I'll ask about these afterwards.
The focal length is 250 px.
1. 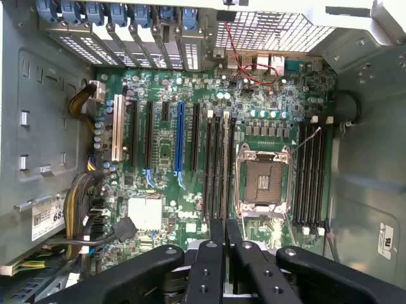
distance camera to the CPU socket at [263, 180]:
335 millimetres
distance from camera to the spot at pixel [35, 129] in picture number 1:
225 millimetres
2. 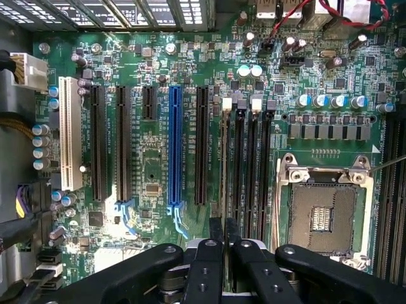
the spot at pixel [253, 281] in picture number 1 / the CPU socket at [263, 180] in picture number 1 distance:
262 millimetres
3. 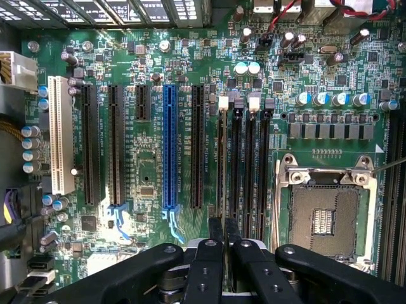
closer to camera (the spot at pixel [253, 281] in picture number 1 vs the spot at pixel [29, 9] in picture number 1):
the spot at pixel [253, 281] in picture number 1
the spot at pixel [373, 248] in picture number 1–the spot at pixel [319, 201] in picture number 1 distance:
91 millimetres
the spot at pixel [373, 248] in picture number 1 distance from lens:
257 millimetres
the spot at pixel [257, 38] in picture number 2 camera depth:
184 millimetres
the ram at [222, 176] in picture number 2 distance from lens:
191 millimetres
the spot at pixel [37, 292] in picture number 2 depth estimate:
193 millimetres
